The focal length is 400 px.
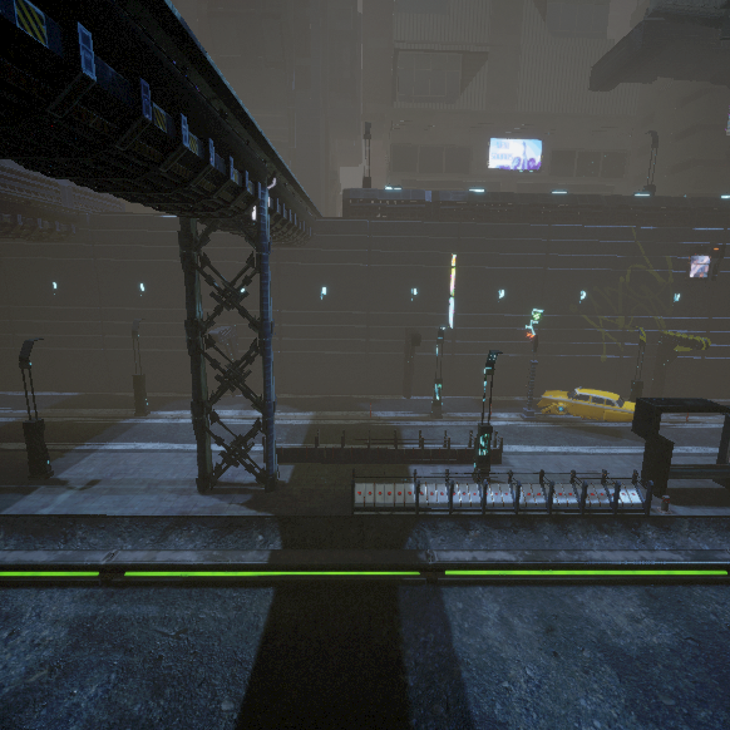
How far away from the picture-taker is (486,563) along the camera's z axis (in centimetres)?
1259

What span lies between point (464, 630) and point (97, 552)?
37.5 feet

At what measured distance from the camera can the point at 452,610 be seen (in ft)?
38.6

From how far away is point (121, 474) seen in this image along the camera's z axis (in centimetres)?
1723

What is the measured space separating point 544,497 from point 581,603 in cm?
358

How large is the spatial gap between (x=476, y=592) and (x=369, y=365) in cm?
1771

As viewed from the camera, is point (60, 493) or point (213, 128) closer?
point (213, 128)

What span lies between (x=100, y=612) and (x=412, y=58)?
46409 mm

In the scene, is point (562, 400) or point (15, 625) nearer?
point (15, 625)

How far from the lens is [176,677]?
9875 mm

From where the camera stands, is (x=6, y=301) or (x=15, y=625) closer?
(x=15, y=625)

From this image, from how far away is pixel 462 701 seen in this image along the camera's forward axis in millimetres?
9268

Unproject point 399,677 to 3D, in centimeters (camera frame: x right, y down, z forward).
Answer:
(85, 750, 982)

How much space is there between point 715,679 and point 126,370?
32.2 meters

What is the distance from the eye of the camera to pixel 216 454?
19143 millimetres

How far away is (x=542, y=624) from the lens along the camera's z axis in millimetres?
11278

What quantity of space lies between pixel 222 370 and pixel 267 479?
179 inches

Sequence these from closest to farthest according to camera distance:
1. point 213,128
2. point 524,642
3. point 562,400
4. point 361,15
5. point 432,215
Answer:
point 213,128
point 524,642
point 562,400
point 432,215
point 361,15

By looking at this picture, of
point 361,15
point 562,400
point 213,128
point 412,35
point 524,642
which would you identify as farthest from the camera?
point 361,15

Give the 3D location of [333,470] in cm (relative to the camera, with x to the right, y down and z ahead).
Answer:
(-136, 459, 1764)

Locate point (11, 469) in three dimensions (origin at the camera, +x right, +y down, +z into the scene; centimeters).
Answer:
(-1496, 442, 1762)

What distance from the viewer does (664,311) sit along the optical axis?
27487mm

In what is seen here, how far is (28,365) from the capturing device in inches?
623
